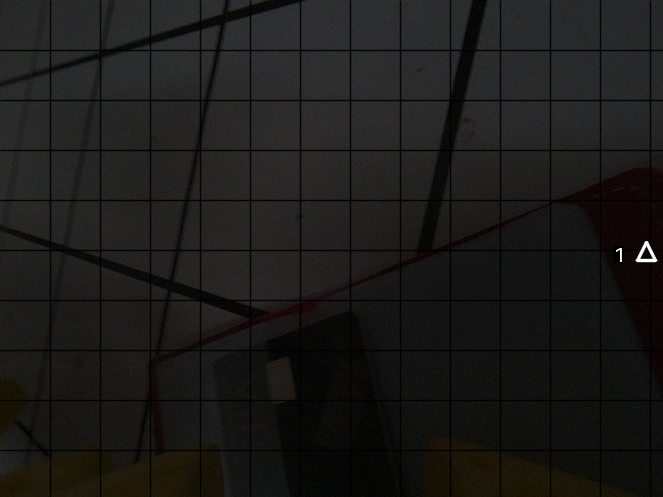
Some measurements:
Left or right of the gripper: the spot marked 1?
right
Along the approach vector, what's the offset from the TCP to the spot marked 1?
0.7 centimetres
